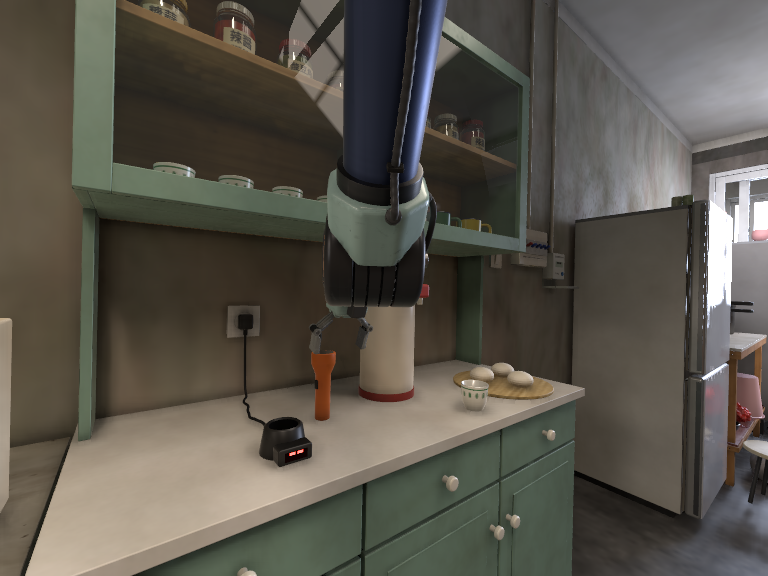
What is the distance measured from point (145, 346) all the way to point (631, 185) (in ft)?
10.65

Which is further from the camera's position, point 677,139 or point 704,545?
point 677,139

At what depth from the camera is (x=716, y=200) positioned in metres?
3.61

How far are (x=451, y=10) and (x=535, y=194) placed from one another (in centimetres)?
92.7

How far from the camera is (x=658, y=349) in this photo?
5.620 feet

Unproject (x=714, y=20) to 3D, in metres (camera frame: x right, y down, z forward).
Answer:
(1.977, -1.600, 2.032)

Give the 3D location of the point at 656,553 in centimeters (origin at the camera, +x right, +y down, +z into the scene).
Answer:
(115.8, 112.8, 144.3)

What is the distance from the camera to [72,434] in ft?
2.35

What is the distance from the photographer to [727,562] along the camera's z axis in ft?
4.60

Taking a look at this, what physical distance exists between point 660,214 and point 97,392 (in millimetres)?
2321

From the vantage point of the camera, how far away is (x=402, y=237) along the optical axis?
277 millimetres

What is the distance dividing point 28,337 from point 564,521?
4.691 feet

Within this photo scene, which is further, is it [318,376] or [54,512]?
[318,376]

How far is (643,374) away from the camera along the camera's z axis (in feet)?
5.78

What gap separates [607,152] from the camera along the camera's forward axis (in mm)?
2365

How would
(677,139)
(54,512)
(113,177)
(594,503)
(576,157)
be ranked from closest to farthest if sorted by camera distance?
(54,512) < (113,177) < (594,503) < (576,157) < (677,139)

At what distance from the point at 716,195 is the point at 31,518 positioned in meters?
5.26

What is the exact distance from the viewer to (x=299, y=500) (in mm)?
491

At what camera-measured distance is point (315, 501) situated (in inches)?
19.95

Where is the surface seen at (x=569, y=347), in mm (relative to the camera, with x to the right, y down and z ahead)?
(1128, 362, 2065)

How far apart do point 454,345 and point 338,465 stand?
946 mm

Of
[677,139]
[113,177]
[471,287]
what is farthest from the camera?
[677,139]

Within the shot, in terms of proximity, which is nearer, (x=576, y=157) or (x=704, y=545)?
(x=704, y=545)
